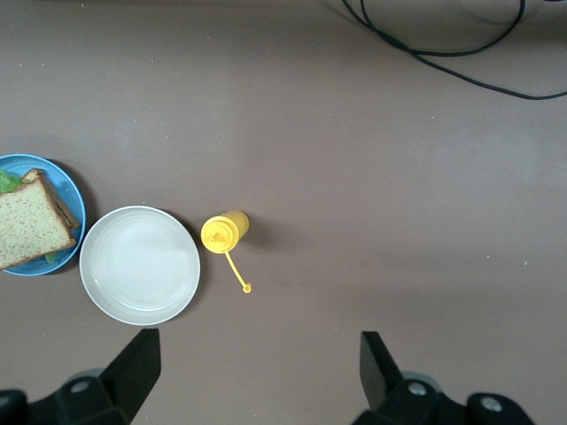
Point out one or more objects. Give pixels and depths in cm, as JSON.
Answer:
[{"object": "sandwich", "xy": [31, 226], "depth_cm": 52.5}]

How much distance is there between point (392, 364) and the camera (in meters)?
0.119

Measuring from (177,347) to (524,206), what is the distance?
0.634 m

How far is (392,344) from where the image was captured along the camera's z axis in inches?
23.18

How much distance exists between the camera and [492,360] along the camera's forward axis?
59.0 centimetres

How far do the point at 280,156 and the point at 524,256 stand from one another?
444mm

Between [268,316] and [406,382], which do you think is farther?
[268,316]

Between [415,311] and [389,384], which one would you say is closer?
[389,384]

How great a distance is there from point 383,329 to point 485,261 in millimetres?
208

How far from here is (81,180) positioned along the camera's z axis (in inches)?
22.37

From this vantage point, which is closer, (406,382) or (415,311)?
(406,382)

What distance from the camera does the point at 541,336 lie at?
1.920 feet

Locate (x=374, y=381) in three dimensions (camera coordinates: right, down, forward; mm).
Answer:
(32, 61, 124)

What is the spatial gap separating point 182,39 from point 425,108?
40.5 cm

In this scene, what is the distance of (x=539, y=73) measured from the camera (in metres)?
0.543

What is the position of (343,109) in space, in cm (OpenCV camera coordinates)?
(9.3, -16.9, 55.2)

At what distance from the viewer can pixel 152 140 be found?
1.838ft

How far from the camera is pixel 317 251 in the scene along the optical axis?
1.881 feet
